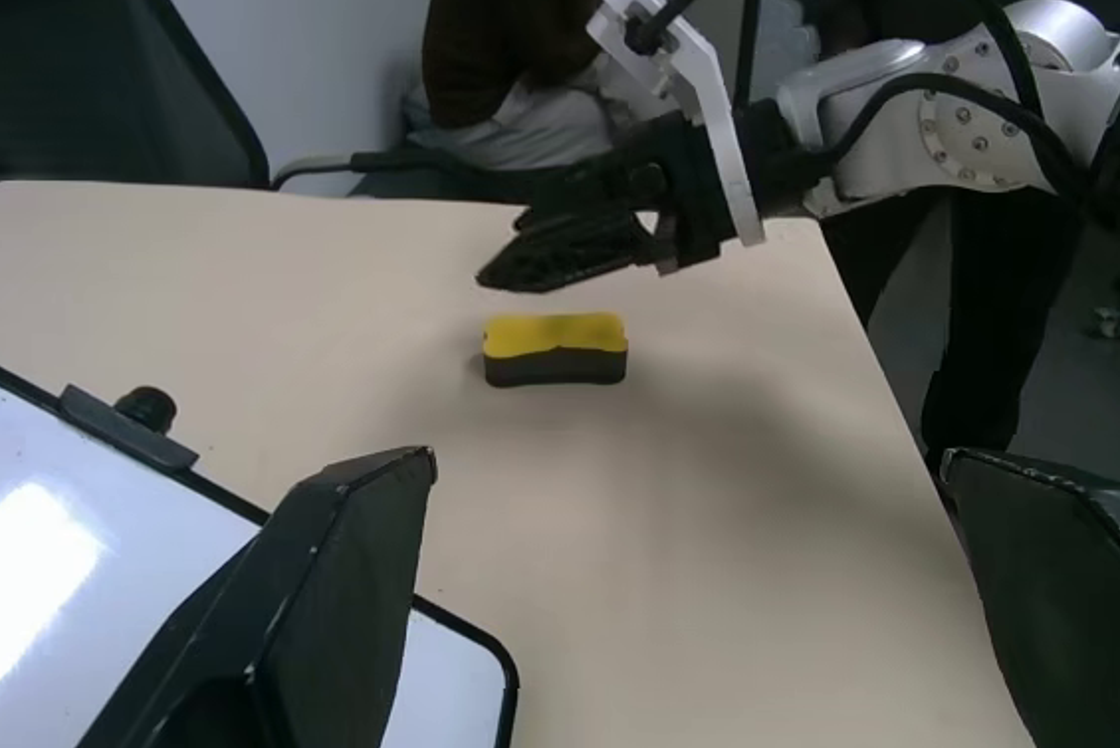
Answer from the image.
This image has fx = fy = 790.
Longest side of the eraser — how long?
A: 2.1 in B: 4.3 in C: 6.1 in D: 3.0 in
D
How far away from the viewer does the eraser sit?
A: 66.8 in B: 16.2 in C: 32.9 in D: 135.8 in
B
